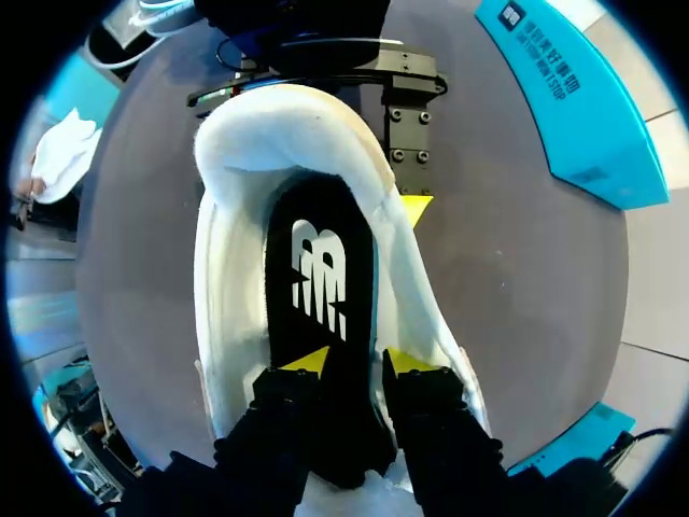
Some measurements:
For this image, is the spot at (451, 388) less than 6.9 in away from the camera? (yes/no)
yes
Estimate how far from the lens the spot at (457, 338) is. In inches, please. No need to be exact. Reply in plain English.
About 6 in from the camera.
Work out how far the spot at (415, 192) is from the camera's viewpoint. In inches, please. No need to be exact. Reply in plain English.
Approximately 4 in.
